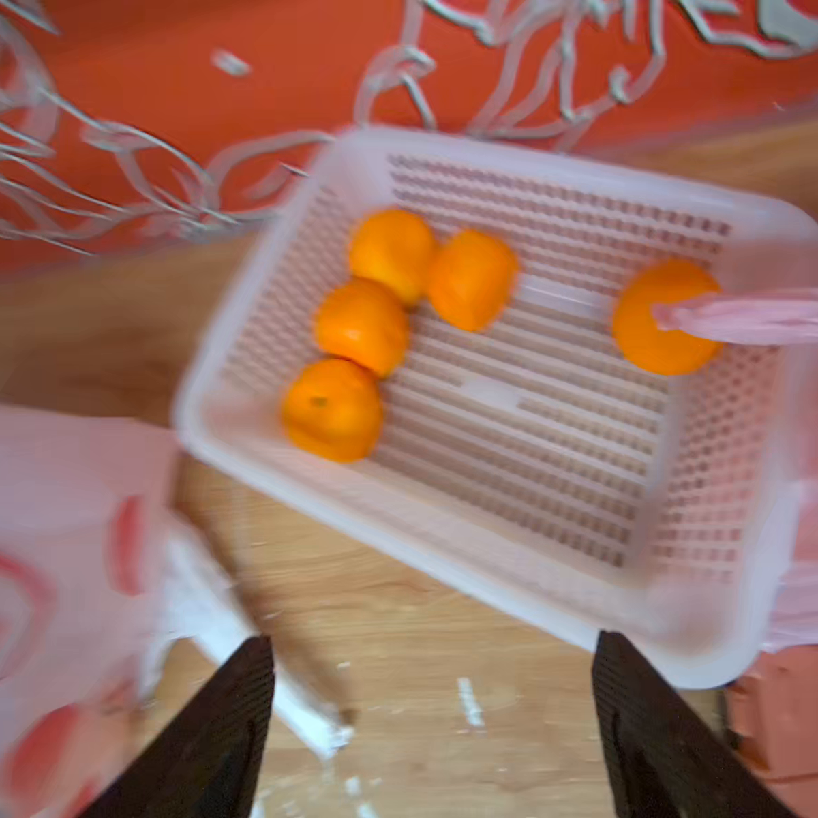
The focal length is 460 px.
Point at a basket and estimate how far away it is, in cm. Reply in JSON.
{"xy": [583, 487], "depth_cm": 33.8}
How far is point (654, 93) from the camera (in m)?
0.43
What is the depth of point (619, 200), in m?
0.32
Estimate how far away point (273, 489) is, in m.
0.27
